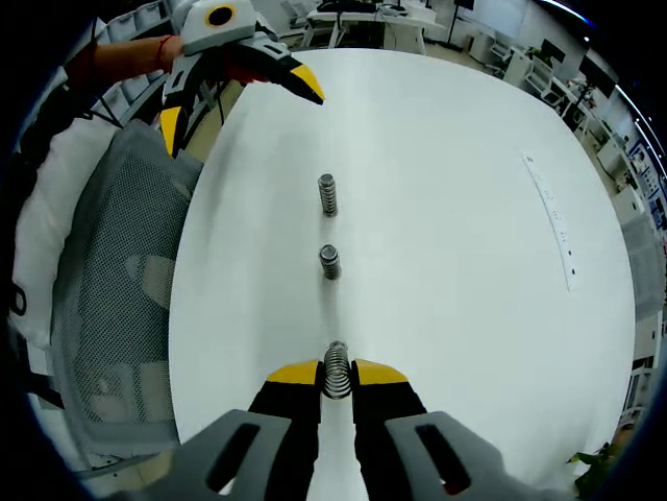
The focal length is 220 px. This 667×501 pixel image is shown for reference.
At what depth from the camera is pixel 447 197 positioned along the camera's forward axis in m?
0.249

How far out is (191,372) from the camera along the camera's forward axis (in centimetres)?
18.7

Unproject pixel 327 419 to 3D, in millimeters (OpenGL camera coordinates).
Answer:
(-10, -156, -173)

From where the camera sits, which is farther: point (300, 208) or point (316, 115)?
point (316, 115)

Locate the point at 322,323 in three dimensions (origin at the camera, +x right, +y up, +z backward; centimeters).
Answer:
(-1.5, -6.2, -20.6)

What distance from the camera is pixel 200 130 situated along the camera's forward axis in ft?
4.873

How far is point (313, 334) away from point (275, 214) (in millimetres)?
141

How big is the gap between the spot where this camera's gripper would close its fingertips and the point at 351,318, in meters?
0.081

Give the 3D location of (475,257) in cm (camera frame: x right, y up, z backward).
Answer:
(16.2, 0.2, -22.2)

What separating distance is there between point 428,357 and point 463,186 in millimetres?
223

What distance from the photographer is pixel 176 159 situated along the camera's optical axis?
9.73 inches

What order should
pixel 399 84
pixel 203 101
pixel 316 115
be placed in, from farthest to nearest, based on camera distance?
pixel 203 101 → pixel 399 84 → pixel 316 115

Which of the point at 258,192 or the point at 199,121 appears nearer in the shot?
the point at 258,192

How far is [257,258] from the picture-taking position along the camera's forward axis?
23.0cm

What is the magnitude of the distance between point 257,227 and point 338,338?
6.01 inches

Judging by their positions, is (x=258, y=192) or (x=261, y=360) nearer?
(x=261, y=360)

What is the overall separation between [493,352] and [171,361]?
38.0cm

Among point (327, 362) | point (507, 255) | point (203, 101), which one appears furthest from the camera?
point (203, 101)

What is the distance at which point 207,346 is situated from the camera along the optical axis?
198mm

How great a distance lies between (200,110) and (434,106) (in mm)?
2149

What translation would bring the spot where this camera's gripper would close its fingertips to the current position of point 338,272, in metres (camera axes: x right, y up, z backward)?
(-0.004, 0.048, -0.085)

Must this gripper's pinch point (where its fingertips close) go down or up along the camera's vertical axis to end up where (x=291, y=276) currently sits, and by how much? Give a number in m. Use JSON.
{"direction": "up", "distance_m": 0.044}

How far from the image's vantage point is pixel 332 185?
194 millimetres

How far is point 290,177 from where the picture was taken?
265mm

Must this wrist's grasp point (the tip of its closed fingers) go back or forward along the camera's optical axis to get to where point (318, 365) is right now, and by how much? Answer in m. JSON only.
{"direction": "back", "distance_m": 0.024}

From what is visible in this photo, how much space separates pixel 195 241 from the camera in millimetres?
241

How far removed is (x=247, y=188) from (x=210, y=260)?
0.346 feet
